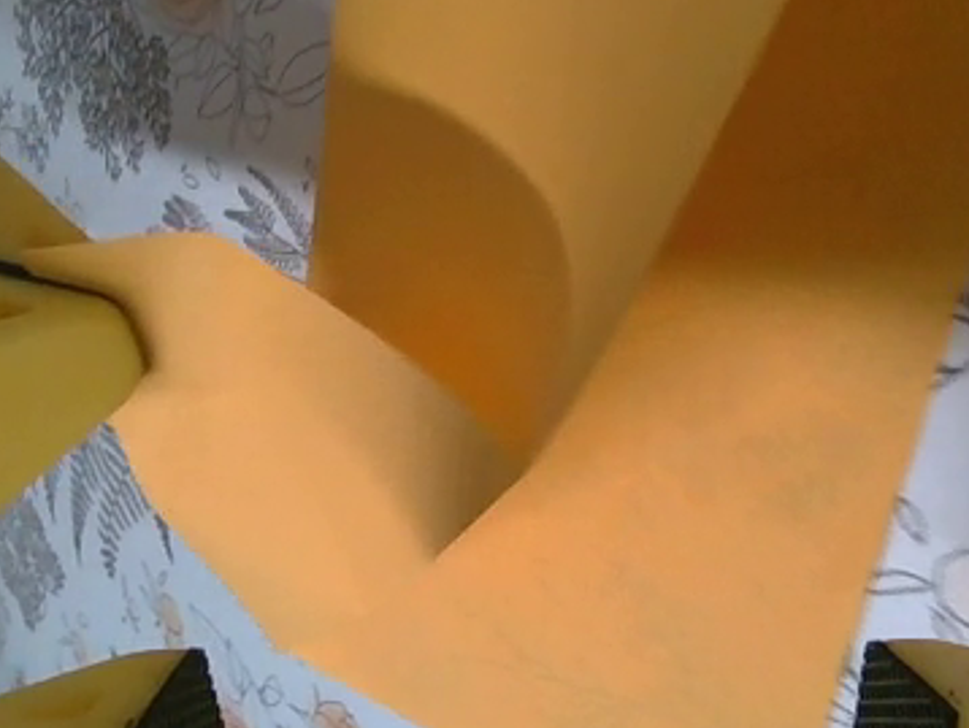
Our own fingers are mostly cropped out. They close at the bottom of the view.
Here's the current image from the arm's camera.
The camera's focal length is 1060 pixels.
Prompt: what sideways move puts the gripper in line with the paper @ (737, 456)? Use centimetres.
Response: Looks like 2.4 cm right.

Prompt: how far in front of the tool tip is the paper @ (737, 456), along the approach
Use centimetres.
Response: Around 3.5 cm forward.

